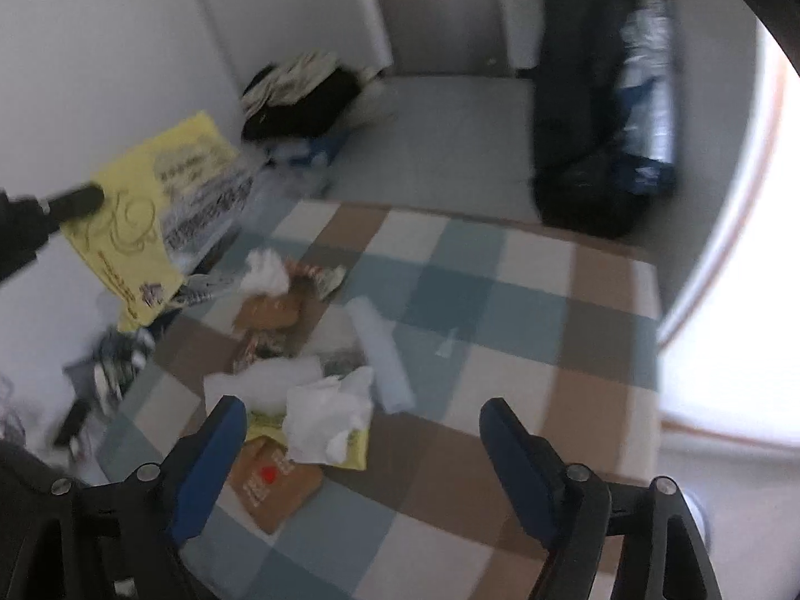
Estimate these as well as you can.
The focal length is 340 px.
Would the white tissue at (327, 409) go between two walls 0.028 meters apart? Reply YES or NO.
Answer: NO
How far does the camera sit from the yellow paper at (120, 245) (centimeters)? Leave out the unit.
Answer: 15.8
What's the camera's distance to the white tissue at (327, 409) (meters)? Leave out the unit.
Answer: 0.196
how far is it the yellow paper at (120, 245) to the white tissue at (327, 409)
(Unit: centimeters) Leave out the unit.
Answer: 15.7
